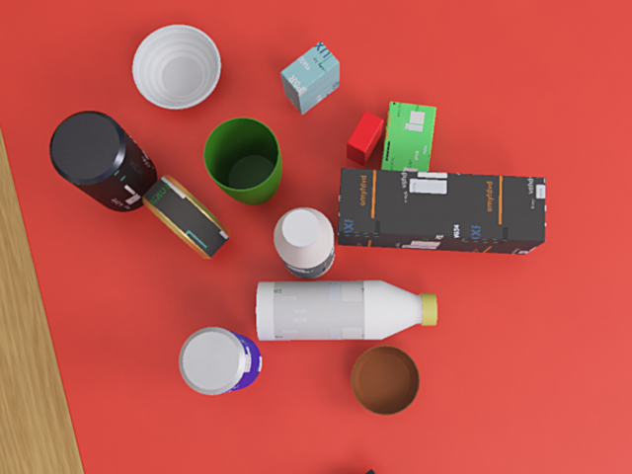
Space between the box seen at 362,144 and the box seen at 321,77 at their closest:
0.049 m
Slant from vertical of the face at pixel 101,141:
90 degrees
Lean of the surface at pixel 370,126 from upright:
89 degrees
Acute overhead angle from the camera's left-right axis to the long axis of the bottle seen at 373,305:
0 degrees
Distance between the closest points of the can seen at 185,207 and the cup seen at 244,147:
0.022 m
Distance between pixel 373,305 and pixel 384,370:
0.078 m
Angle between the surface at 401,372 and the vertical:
90 degrees
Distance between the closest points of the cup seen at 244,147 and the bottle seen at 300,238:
0.032 m
